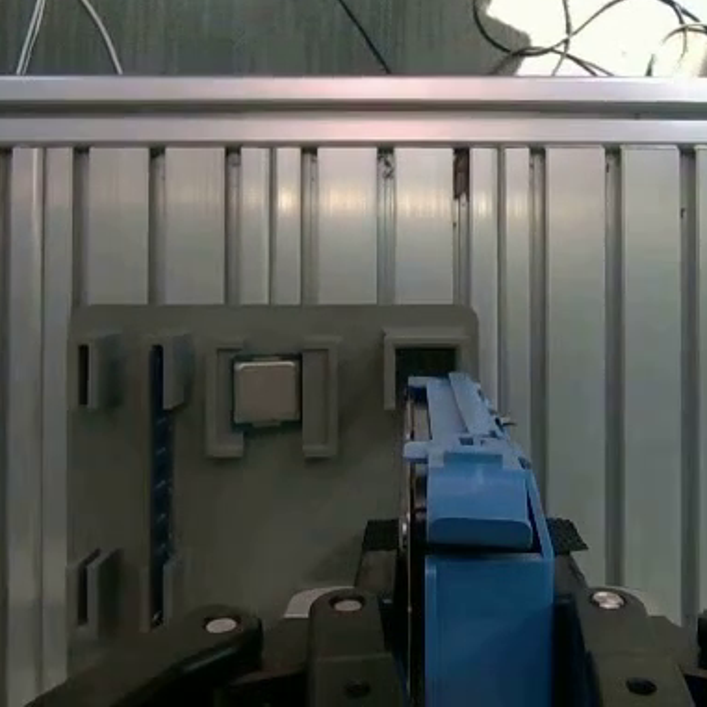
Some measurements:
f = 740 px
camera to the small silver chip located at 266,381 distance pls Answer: I'd say 36.4 cm.
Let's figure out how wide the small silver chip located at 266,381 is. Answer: About 3.2 cm.
